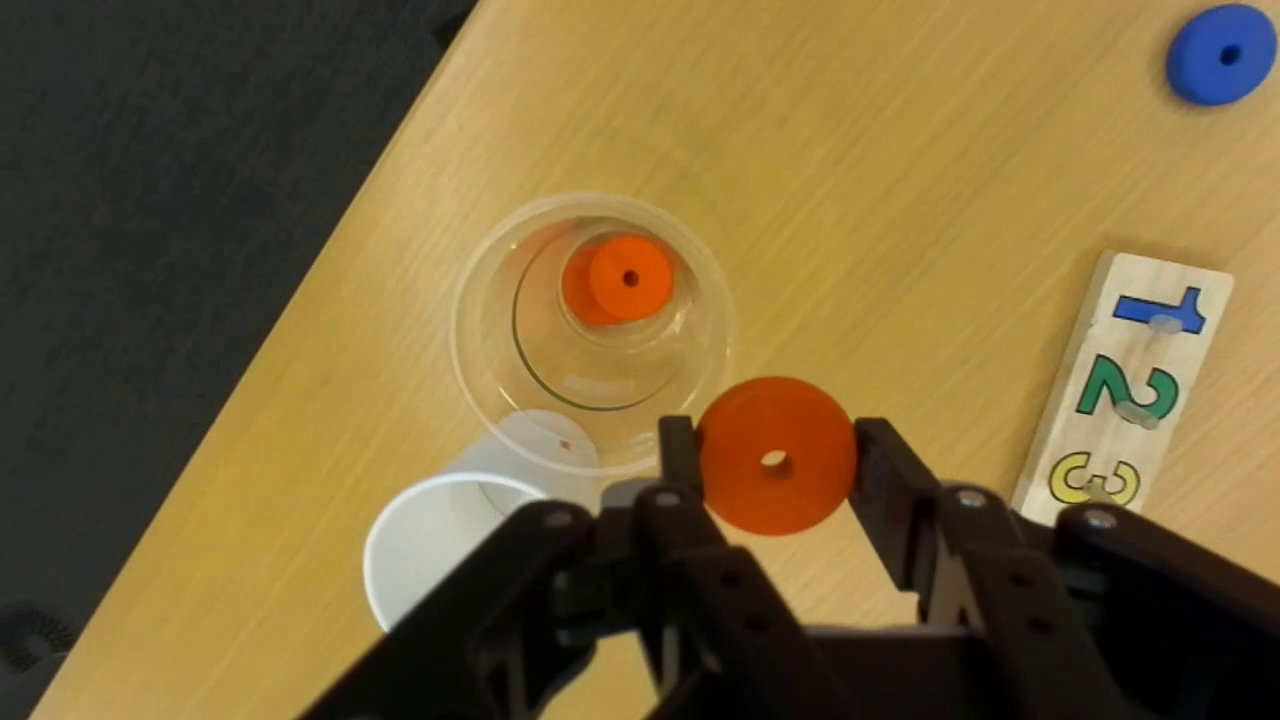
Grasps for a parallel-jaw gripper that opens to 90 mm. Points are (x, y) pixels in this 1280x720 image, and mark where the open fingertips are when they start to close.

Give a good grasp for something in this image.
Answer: [[1030, 376], [1194, 408]]

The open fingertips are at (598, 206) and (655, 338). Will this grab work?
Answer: Yes

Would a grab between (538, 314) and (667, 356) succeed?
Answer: No

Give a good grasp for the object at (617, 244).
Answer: [[590, 215], [655, 333]]

